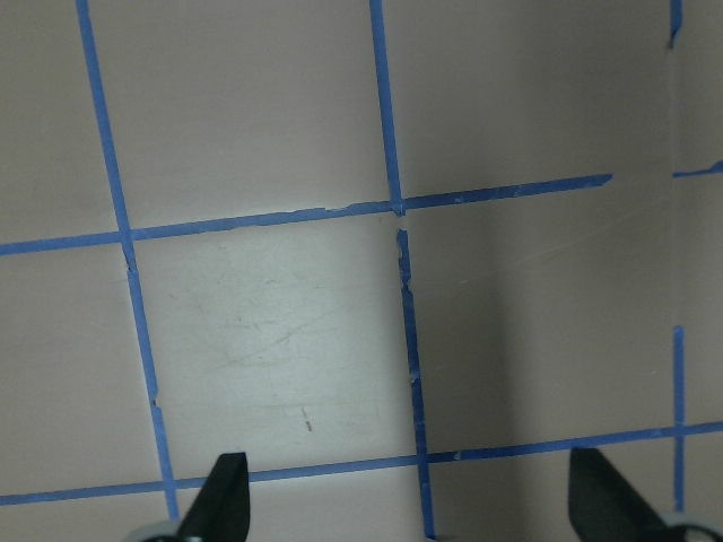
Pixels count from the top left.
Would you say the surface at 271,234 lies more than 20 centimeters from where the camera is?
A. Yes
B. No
A.
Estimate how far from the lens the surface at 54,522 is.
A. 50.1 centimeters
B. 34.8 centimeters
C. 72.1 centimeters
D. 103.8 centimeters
A.
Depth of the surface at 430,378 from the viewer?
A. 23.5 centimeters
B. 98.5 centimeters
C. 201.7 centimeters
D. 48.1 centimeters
D.
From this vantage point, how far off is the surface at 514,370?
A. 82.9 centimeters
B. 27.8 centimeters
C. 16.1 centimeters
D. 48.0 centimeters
D.
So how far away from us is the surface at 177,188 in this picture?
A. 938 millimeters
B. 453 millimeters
B.
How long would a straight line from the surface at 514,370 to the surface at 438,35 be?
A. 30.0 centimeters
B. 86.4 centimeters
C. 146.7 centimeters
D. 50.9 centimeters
A.
